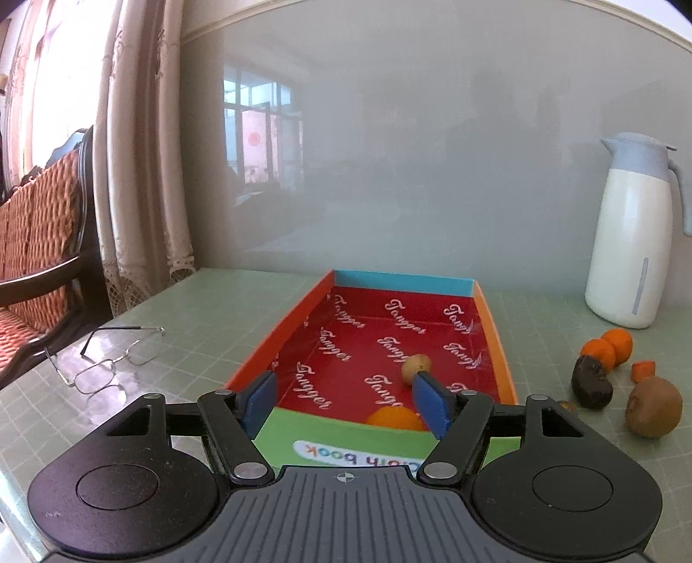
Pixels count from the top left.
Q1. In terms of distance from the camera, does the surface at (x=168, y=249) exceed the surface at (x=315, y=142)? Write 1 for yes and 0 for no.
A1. 1

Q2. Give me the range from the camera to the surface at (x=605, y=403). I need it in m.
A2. Around 0.199 m.

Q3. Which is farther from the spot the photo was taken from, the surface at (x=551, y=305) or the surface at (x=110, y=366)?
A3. The surface at (x=551, y=305).

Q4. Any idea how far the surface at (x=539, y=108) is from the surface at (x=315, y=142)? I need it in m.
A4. Around 0.371 m.

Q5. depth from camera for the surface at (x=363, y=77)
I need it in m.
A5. Around 0.434 m.

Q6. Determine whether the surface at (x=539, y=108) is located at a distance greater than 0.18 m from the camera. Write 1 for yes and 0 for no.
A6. 1

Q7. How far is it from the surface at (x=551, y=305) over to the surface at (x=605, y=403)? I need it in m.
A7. Around 0.231 m.

